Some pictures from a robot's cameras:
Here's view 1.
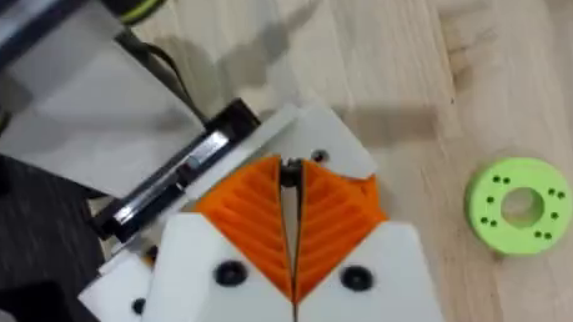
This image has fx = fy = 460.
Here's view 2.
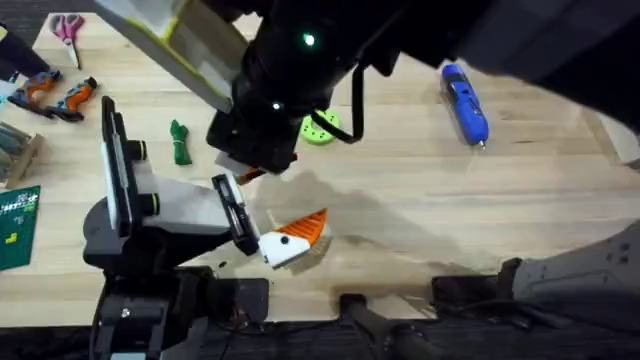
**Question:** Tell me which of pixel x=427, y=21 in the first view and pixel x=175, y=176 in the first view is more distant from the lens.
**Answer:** Pixel x=427, y=21 in the first view.

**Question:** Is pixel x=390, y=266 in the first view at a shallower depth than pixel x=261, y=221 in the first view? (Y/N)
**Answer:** Y.

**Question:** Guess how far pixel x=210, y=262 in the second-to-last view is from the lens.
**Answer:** 144 mm.

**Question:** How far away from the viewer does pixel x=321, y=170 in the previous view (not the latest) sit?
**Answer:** 184 mm.

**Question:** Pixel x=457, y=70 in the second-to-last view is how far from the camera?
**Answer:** 411 mm.

